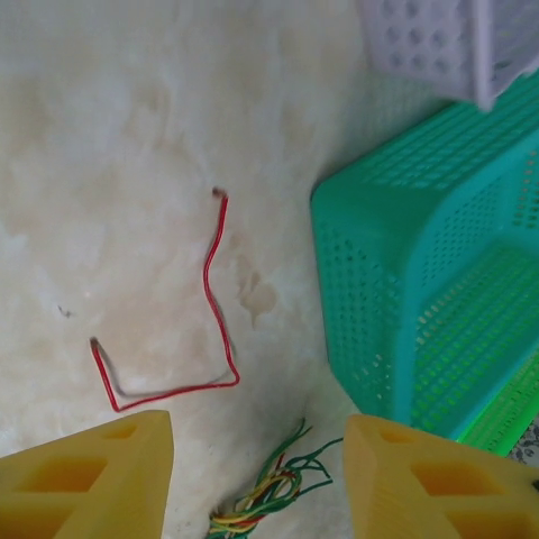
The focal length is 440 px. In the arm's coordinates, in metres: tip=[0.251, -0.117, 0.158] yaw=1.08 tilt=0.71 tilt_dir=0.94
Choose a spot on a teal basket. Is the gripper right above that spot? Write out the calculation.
Teal basket: pixel (463, 236)
Where the gripper would land: (39, 217)
Gap right in the picture ≈ 0.389 m
Gap up in the picture ≈ -0.127 m
Picture right, in the arm's axes = (cos(yaw), sin(yaw)) = (cos(1.08), sin(1.08)) = (0.471, 0.882)
Picture up, in the arm's axes = (-sin(yaw), cos(yaw)) = (-0.882, 0.471)
Move = gap right · picture right + gap up · picture up = 0.389 · (0.471, 0.882) + (-0.127) · (-0.882, 0.471) = (0.295, 0.283) m
Goal = tip + move = (0.251, -0.117) + (0.295, 0.283) = (0.546, 0.166) m
Distance to move = √(0.295² + 0.283²) = 0.409 m
Lined up (within 0.02 m)? 0.409 ≥ 0.02, so no
